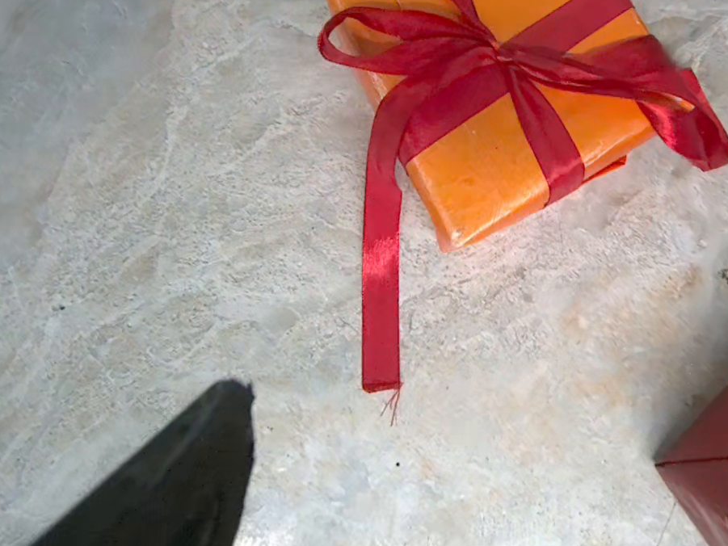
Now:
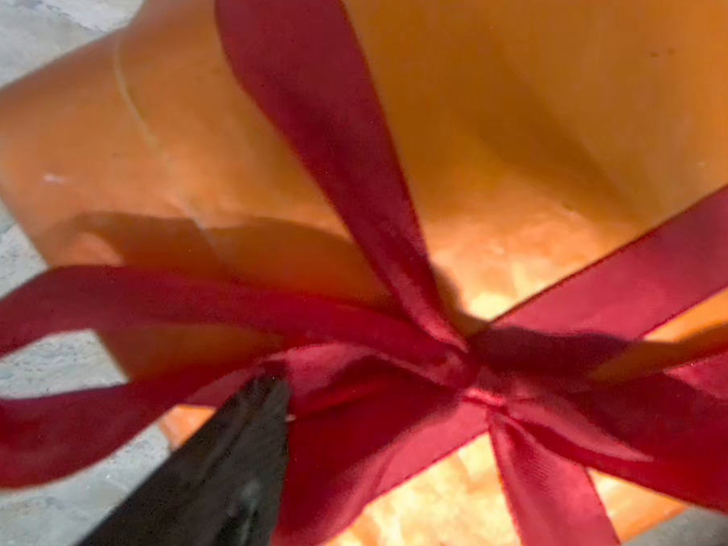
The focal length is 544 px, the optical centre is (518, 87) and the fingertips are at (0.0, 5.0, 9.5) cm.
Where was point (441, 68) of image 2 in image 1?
out of view
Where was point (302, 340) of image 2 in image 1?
[435, 35]
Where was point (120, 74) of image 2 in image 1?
out of view
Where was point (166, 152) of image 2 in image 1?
out of view
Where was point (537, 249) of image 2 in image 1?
[519, 14]
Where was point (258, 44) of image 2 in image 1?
out of view
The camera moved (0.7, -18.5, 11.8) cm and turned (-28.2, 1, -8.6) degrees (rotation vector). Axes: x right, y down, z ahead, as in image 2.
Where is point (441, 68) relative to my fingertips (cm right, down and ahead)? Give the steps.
Same point in image 1: out of view, so can't triangulate
Depth by eye ≈ 9.3 cm
Right of the camera = (x − centre x) × depth ÷ focal length = (441 − 518) × 9.3 ÷ 544 = -1.3 cm
Down from the camera = (y − centre y) × depth ÷ focal length = (68 − 87) × 9.3 ÷ 544 = -0.3 cm
Offset = (right, down, depth) − fingertips = (-1.3, -0.3, 9.3) − (0.0, 5.0, 9.5) = (-1.3, -5.3, -0.2) cm
Would the fingertips close on that exact spot? no
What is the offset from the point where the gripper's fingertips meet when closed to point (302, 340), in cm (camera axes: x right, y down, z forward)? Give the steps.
Same point in image 1: (435, 35)
Lens distortion: small
Without the rotation = (435, 35) rotated by (28.2, -1, 8.6) degrees = (441, -292)
Parallax in y = -292 − 340 = -632 px
Pixels from centre = -292 − 87 = -379 px
Depth = (focal length × move down − pixels from centre × move ahead) ÷ parallax = (544 × (-18.5) − (-379) × 11.8) ÷ (-632) = (-10064 − (-4472.2)) ÷ (-632) = -5591.8 ÷ (-632) = 8.8 cm
Right of the camera ≈ -3.5 cm
Down from the camera ≈ 3.9 cm
Offset = (right, down, depth) − fingertips = (-3.5, 3.9, 8.8) − (0.0, 5.0, 9.5) = (-3.5, -1.1, -0.7) cm
Would the fingertips close on that exact spot? maybe
